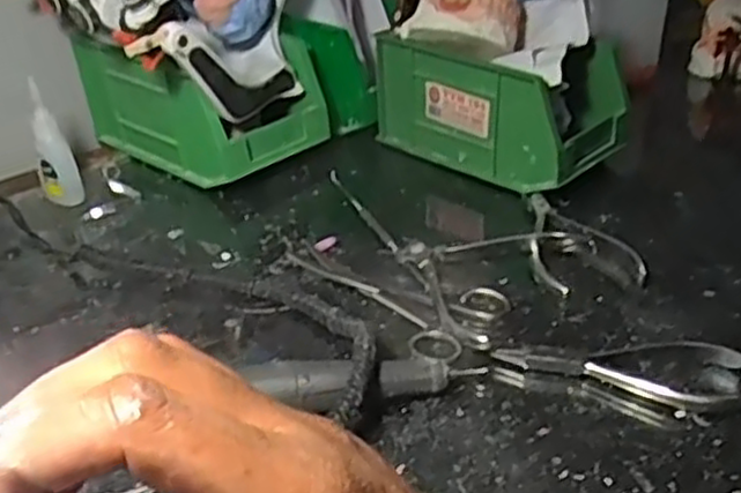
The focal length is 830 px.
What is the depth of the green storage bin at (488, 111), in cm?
62.0
